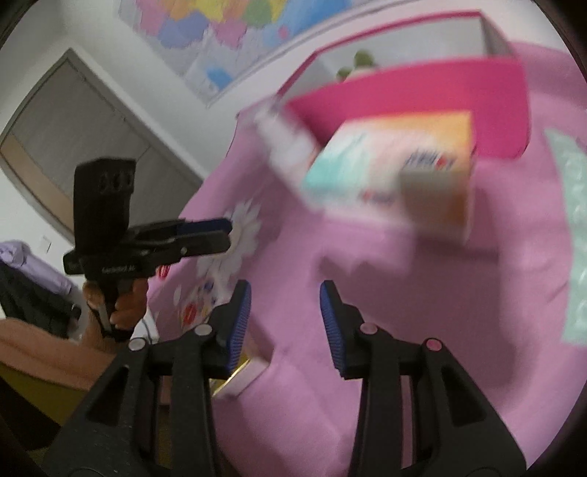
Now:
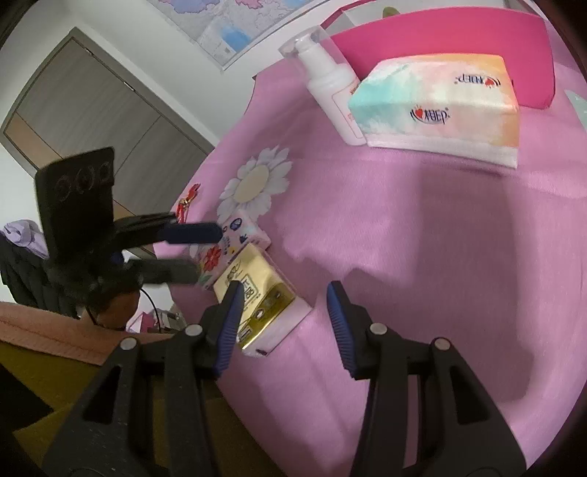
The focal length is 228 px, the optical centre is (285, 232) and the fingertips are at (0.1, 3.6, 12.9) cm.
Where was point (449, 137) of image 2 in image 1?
[398, 214]
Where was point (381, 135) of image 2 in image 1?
[335, 208]
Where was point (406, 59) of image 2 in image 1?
[364, 127]
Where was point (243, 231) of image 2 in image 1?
[214, 293]
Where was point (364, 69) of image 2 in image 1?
[327, 131]
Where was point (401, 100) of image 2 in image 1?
[349, 183]
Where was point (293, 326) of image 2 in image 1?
[253, 378]
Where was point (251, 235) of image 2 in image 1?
[221, 298]
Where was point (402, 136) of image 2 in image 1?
[354, 210]
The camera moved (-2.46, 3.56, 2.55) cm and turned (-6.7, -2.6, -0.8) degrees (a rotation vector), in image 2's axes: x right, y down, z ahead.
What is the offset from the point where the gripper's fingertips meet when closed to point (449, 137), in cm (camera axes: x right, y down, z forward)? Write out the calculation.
Same point in image 1: (398, 214)
Lens distortion: too large to triangulate
Depth by eye ≈ 11.0 cm
Right of the camera ≈ 10.7 cm
Down from the camera ≈ -6.2 cm
From the fingertips = (right, down, depth) - fingertips = (10.7, -6.2, 11.0) - (0.1, 3.6, 12.9) = (10.6, -9.8, -1.9) cm
Would closing now pinch that exact spot? no
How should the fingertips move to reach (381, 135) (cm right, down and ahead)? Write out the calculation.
Same point in image 1: (335, 208)
Lens distortion: too large to triangulate
Depth by eye ≈ 15.5 cm
Right of the camera ≈ 7.5 cm
Down from the camera ≈ -7.6 cm
From the fingertips = (right, down, depth) - fingertips = (7.5, -7.6, 15.5) - (0.1, 3.6, 12.9) = (7.4, -11.2, 2.6) cm
Would closing now pinch that exact spot? no
